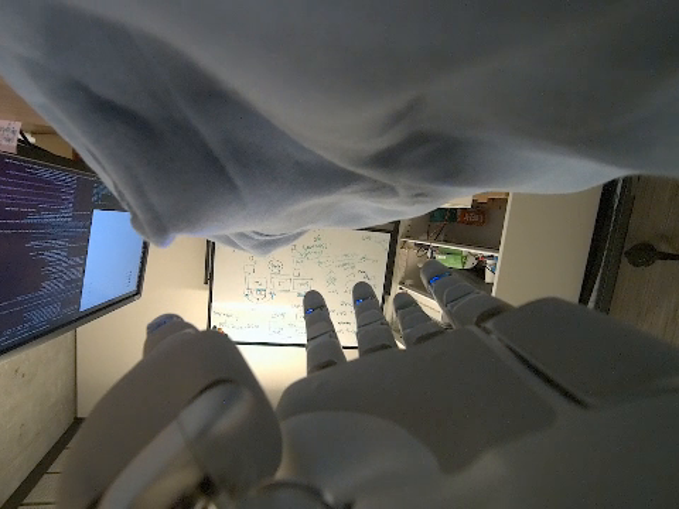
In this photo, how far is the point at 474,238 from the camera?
2.201 meters

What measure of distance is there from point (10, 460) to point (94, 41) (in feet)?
7.655

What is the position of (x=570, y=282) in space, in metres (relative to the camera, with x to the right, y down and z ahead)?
(1.037, 0.122, 1.596)

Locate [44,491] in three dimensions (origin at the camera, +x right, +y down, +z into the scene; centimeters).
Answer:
(-159.9, 118.3, 143.9)

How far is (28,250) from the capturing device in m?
0.520

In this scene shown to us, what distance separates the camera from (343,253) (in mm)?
2100

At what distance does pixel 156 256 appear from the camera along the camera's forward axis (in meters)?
2.011

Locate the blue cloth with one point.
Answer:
(309, 115)

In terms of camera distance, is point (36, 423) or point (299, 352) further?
point (299, 352)

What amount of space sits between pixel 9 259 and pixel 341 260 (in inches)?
67.95

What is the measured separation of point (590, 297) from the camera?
1.588 m

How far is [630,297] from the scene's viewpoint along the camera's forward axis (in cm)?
150.3

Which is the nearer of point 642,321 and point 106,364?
point 642,321

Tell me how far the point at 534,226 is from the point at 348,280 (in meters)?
1.035

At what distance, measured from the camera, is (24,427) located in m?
1.449

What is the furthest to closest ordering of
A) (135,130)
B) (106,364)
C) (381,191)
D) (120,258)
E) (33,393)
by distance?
(106,364)
(33,393)
(120,258)
(381,191)
(135,130)

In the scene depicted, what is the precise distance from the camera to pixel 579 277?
5.258 ft

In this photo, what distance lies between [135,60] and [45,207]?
0.696 m
